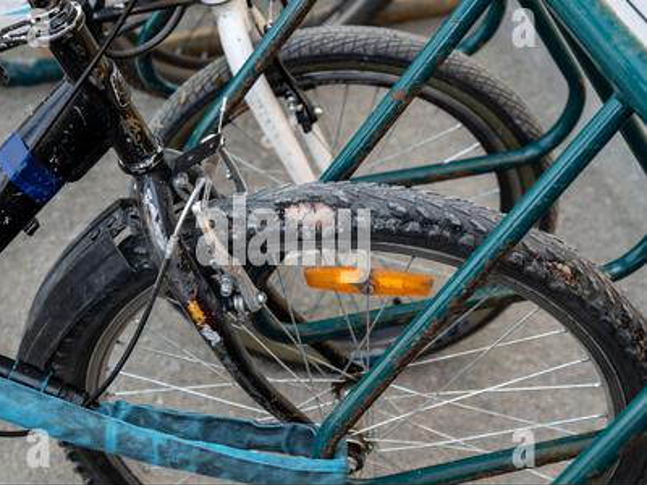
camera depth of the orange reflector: 1.84 meters
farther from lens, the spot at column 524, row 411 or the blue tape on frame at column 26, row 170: The spot at column 524, row 411
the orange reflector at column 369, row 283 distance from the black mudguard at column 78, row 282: 0.34 meters
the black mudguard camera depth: 1.71 meters
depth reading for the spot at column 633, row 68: 1.47 meters
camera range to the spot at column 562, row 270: 1.65 meters
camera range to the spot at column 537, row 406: 2.19 meters
